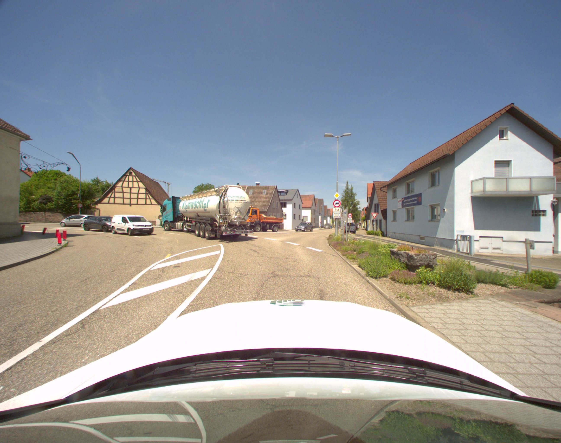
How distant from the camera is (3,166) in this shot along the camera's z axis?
13.7m

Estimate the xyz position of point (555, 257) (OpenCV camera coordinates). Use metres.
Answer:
(15.67, 2.16, 12.14)

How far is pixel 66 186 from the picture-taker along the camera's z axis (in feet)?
96.9

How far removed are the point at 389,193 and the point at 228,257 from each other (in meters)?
23.1

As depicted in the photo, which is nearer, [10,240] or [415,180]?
[10,240]

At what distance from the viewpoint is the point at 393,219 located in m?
24.4

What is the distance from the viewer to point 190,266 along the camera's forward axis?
695 centimetres

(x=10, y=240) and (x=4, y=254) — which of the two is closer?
(x=4, y=254)

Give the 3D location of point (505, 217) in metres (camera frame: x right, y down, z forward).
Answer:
(14.02, -0.16, 13.33)

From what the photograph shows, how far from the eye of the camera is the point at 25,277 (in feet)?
18.6

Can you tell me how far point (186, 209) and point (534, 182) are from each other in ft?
84.9

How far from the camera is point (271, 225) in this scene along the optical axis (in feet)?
93.5

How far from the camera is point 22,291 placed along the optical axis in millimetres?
4580

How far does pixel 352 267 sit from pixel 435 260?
2216 mm

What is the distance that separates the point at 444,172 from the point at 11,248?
25.4 meters

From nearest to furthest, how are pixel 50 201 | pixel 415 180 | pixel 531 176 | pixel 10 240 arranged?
pixel 531 176
pixel 10 240
pixel 415 180
pixel 50 201

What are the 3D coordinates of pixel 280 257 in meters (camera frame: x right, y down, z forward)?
(-0.15, 1.51, 8.53)

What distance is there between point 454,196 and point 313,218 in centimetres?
5783

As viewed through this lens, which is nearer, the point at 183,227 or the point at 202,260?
the point at 202,260

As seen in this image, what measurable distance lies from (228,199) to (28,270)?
884 centimetres

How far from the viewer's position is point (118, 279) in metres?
5.38

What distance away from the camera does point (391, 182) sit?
74.7 feet

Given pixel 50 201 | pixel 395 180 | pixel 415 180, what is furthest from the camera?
pixel 50 201
